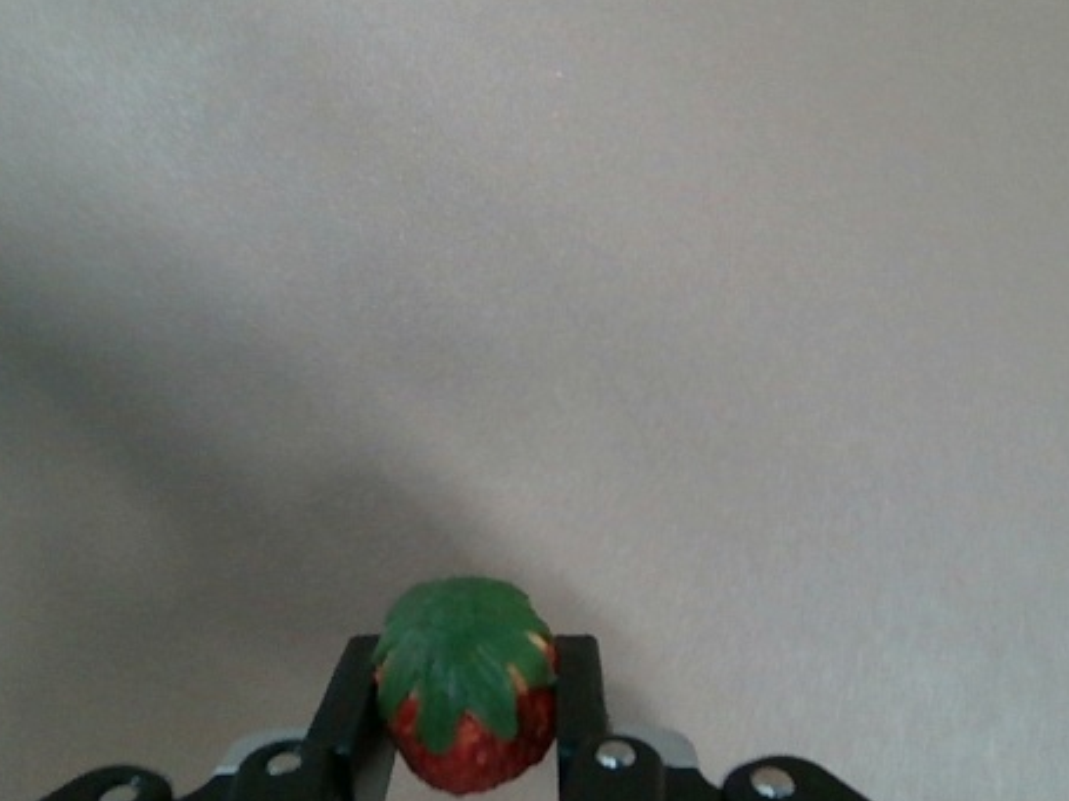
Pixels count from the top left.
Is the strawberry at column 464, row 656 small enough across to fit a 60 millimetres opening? Yes.
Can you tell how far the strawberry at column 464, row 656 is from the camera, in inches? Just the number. 5.3
